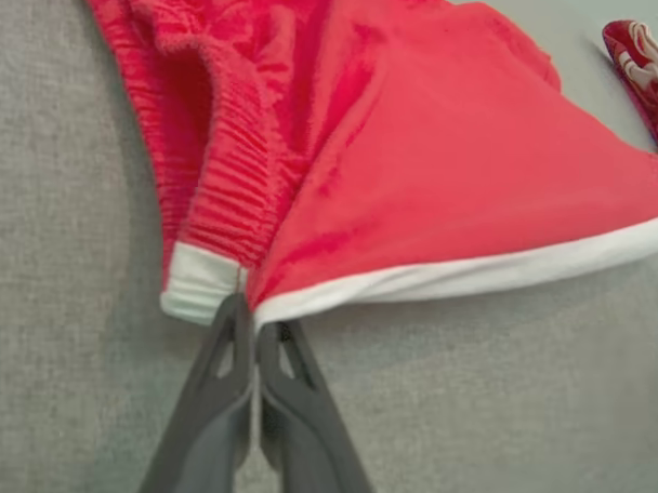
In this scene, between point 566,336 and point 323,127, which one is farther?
point 566,336

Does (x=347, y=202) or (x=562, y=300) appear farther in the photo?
(x=562, y=300)

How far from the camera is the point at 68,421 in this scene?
11.1cm

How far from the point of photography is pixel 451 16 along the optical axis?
0.919 ft

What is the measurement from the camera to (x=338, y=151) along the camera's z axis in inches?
6.66

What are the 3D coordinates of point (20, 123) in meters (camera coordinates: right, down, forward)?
(-0.080, -0.033, 0.128)

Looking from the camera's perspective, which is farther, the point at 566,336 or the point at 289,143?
the point at 566,336

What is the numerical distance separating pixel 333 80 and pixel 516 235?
0.268 feet

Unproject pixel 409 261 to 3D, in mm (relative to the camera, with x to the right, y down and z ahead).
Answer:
(23, 4, 159)

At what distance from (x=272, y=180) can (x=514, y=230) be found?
0.093 meters

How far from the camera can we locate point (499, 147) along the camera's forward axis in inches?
9.05

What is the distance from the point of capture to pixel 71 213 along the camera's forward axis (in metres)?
0.128

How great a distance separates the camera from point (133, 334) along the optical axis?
0.127 meters

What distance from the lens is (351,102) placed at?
190 mm

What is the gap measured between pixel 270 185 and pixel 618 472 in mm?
221

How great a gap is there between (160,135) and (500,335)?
15.5 centimetres

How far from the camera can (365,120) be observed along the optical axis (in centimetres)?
18.8

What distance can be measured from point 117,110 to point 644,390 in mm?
291

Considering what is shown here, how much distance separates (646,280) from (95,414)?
1.083ft

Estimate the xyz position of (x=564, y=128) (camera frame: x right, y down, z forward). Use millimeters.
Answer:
(110, -56, 275)

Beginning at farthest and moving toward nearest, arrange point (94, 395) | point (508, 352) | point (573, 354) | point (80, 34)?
point (573, 354) → point (508, 352) → point (80, 34) → point (94, 395)

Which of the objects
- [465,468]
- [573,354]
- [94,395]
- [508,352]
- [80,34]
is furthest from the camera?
[573,354]

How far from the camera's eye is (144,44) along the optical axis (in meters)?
0.159
